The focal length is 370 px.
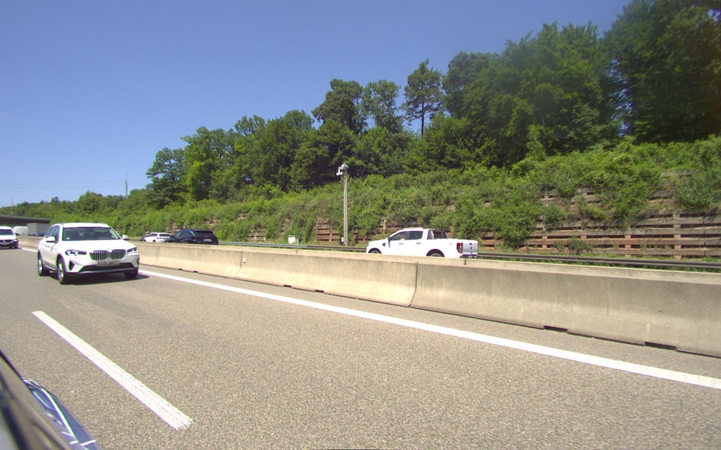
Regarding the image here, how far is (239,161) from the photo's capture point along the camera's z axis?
77.3 metres

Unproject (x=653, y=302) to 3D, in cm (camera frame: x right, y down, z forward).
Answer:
(371, 95, 466)

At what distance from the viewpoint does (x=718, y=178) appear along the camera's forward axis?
21.2m

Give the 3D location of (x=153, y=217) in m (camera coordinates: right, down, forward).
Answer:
(-40.11, -1.19, 74.70)

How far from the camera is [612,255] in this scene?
68.0 feet

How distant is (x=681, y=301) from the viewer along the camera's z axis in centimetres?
452

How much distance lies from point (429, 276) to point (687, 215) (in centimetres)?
2380

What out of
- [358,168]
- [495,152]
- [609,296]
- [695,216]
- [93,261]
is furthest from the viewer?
[358,168]

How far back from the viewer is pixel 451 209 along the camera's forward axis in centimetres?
3221

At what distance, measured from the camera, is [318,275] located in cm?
866

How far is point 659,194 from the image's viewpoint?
23111 mm

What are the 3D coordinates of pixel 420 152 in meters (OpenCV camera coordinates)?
(9.83, -10.38, 55.80)

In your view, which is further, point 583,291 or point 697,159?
point 697,159

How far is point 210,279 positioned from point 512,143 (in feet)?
153

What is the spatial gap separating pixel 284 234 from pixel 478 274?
40.0 m

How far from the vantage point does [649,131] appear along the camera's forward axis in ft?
132

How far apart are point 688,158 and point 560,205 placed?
731 centimetres

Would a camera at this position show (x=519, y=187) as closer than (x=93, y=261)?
No

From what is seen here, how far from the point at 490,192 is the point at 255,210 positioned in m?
32.8

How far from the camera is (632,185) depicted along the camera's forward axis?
23943 millimetres

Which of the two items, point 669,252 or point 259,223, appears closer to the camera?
point 669,252

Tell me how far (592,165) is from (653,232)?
18.5ft

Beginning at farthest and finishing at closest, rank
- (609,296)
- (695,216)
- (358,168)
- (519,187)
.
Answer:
(358,168) → (519,187) → (695,216) → (609,296)
